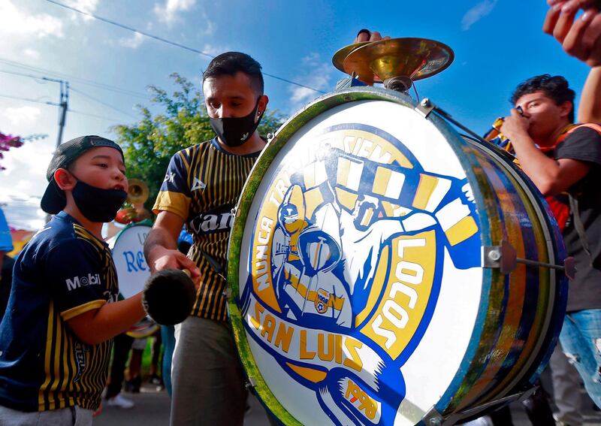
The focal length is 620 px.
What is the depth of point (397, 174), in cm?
90.2
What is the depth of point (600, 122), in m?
1.248
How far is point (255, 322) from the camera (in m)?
1.075
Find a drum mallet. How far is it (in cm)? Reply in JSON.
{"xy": [169, 296], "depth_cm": 93.2}
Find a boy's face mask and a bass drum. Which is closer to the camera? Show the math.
Boy's face mask: pixel (98, 201), depth: about 126.0 cm
Bass drum: pixel (133, 270), depth: about 330.9 cm
Depths: 126.0 < 330.9
Answer: boy's face mask
